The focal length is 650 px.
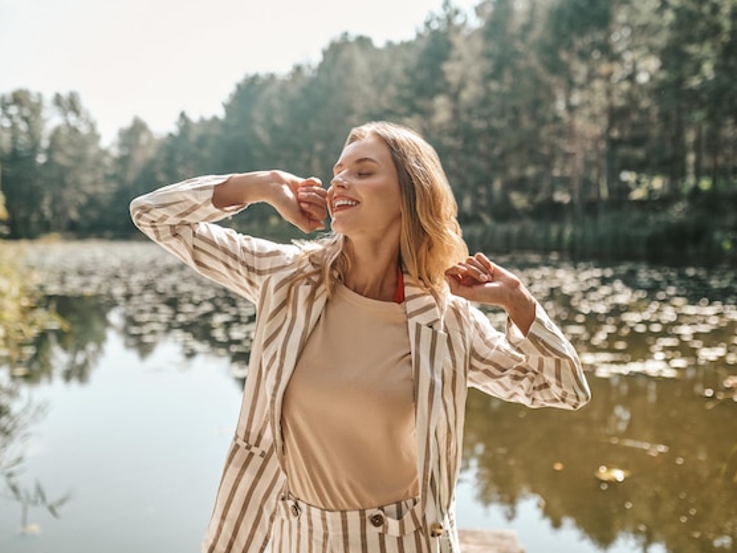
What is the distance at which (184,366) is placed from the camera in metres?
7.48

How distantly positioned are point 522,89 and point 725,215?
504 inches

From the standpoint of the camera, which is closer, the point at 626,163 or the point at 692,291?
the point at 692,291

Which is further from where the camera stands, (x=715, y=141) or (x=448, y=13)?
(x=448, y=13)

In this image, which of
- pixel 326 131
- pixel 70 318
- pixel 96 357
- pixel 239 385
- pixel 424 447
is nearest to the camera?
pixel 424 447

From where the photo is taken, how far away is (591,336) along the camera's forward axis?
343 inches

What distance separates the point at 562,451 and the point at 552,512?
3.12ft

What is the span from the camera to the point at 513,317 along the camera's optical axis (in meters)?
1.42

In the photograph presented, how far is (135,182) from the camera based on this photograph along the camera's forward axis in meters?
55.8

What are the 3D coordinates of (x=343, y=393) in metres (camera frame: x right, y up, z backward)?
(-0.05, -0.24, -1.35)

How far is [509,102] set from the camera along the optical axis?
30.6 meters

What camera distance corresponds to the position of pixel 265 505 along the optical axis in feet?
4.82

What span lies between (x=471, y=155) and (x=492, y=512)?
32.0 meters

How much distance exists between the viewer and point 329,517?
133 cm

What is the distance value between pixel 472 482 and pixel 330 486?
321cm

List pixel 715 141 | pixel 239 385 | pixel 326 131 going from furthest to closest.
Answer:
pixel 326 131 > pixel 715 141 > pixel 239 385

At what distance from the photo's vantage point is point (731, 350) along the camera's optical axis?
7421 millimetres

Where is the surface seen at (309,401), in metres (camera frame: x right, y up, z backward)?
(-0.12, -0.26, -1.38)

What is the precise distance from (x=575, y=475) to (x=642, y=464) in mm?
489

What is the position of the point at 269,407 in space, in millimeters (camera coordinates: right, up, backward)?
(-209, -278, -1379)

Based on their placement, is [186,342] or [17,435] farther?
[186,342]

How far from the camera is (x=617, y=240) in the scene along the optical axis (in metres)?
21.2

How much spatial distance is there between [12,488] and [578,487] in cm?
361
